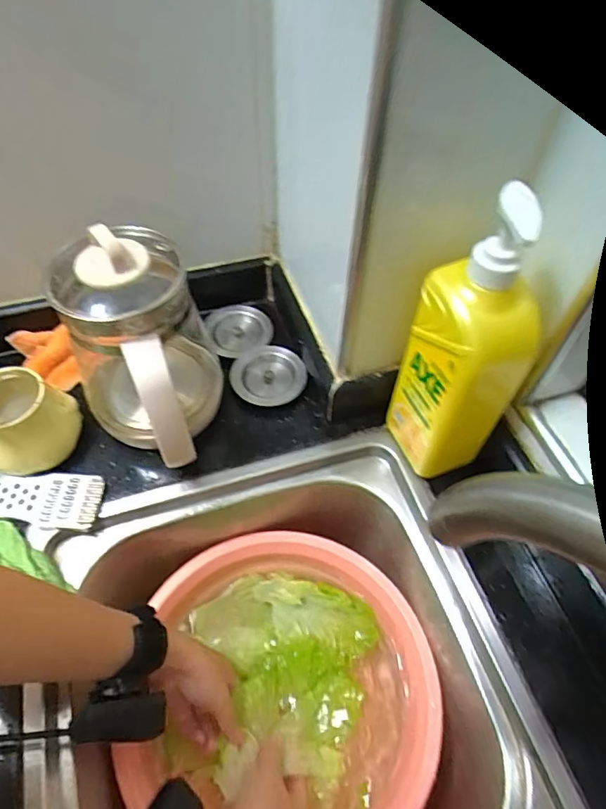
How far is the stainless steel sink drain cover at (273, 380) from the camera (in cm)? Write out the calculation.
Edge pixels: (228, 377), (308, 377)
True size ~ 9.2 cm
Size in pixels = 308 - 228 = 80 px
Focal length ~ 500 px
Distance from the camera = focal length * true size / size in pixels = 500 * 9.2 / 80 = 57.5 cm
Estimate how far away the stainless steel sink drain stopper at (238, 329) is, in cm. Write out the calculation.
Edge pixels: (209, 342), (269, 317)
True size ~ 8.0 cm
Size in pixels = sqrt((269 - 209)**2 + (342 - 317)**2) = 65 px
Distance from the camera = focal length * true size / size in pixels = 500 * 8.0 / 65 = 61.5 cm
